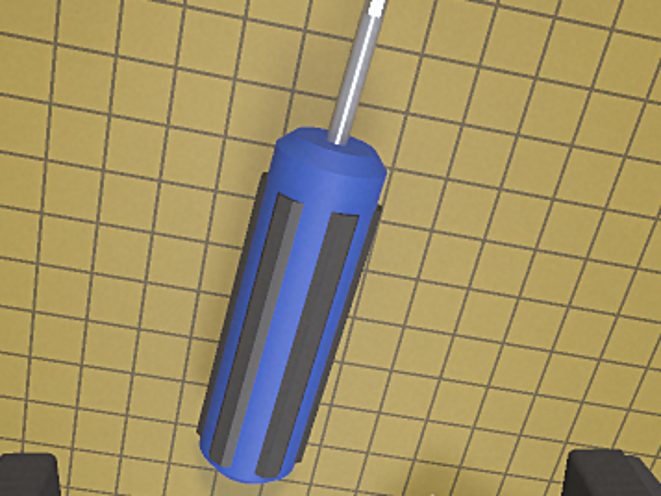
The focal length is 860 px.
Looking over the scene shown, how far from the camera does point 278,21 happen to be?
0.542 ft

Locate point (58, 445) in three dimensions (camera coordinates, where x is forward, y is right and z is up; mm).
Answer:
(197, -64, -46)

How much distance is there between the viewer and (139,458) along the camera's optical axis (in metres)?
0.200

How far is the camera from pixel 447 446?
204mm

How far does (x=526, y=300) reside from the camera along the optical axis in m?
0.191

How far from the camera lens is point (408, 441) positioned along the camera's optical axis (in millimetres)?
203

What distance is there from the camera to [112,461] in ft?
0.654

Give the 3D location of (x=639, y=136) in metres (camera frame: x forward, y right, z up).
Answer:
(0.178, 0.062, 0.022)

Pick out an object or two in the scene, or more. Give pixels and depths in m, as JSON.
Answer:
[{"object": "screwdriver", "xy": [297, 278], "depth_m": 0.161}]

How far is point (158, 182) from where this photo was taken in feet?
0.574

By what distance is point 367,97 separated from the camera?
0.172 m
